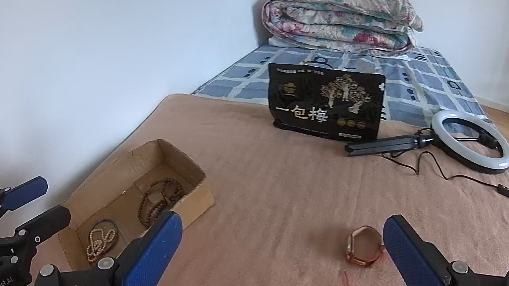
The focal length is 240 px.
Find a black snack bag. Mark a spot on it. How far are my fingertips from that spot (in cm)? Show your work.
Where the fingertips would meet: at (282, 208), depth ≈ 12.9 cm
Black snack bag: at (330, 104), depth ≈ 47.3 cm
Forward = object depth - fingertip depth = 47.3 - 12.9 = 34.4 cm
Right of the fingertips ≈ 9.8 cm
Down from the fingertips ≈ -11.1 cm
Total distance = √(forward² + right² + down²) = √(34.4² + 9.8² + (-11.1)²) = 37.5 cm
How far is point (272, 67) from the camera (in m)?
0.481
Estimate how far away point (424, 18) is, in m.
1.190
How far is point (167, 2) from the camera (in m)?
0.567
